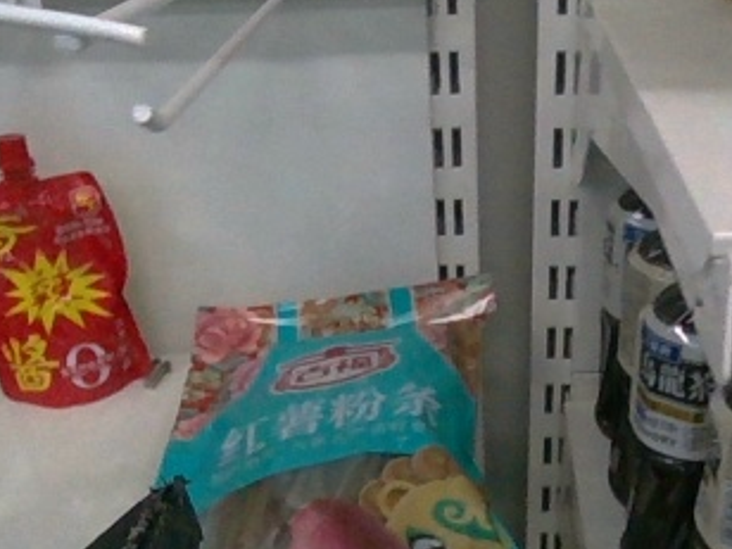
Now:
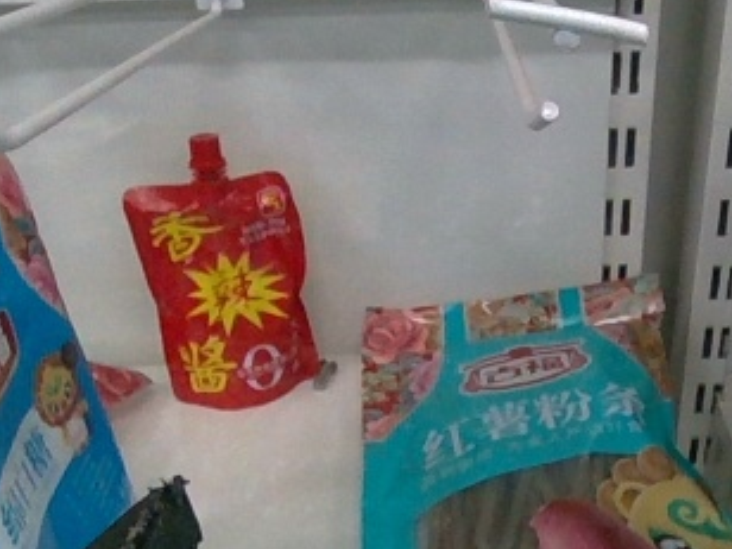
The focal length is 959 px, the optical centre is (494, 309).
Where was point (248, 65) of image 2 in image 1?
[61, 66]
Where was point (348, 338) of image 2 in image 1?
[185, 337]
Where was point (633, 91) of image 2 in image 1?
[454, 91]
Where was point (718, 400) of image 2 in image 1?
[566, 400]
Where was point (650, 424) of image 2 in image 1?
[442, 423]
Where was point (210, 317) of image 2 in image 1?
[29, 316]
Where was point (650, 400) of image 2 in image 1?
[450, 400]
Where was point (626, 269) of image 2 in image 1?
[463, 269]
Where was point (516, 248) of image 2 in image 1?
[349, 248]
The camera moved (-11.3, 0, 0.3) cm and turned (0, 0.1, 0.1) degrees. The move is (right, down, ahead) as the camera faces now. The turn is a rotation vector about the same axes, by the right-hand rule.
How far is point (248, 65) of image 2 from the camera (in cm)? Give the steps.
Same point in image 1: (61, 66)
Lens distortion: small
Corrected for the turn = (61, 66) rotated by (0, -0.1, -0.1) degrees = (59, 67)
Disparity in x = 59 − 248 = -189 px
Pixels from centre = 59 − 494 = -435 px
Depth = (focal length × move right − pixels from centre × move ahead) / disparity = (959 × (-11.3) − (-435) × 0.3) / (-189) = (-10836.7 − (-130.5)) / (-189) = -10706.2 / (-189) = 56.6 cm
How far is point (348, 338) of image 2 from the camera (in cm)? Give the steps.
Same point in image 1: (185, 337)
Lens distortion: small
Corrected for the turn = (185, 337) rotated by (0, -0.1, -0.1) degrees = (183, 338)
Disparity in x = 183 − 348 = -165 px
Pixels from centre = 183 − 494 = -311 px
Depth = (focal length × move right − pixels from centre × move ahead) / disparity = (959 × (-11.3) − (-311) × 0.3) / (-165) = (-10836.7 − (-93.3)) / (-165) = -10743.4 / (-165) = 65.1 cm
